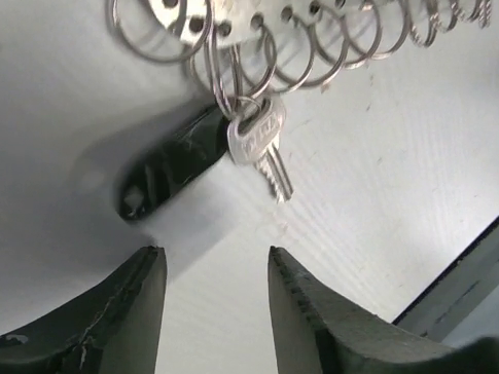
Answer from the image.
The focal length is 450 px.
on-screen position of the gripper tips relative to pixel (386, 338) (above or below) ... above
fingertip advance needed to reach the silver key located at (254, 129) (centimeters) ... 2.7
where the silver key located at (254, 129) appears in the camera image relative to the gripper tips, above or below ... above
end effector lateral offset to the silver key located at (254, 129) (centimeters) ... right by 1.2
